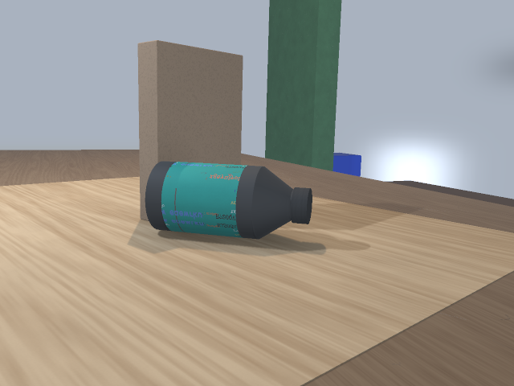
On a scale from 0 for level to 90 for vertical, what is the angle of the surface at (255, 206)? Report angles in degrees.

86

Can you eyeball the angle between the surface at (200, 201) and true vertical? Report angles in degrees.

6

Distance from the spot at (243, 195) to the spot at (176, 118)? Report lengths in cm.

13

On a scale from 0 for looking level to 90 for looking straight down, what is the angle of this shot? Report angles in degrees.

9

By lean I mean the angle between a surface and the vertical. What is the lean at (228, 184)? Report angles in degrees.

34

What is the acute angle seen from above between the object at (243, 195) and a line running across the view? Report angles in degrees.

15

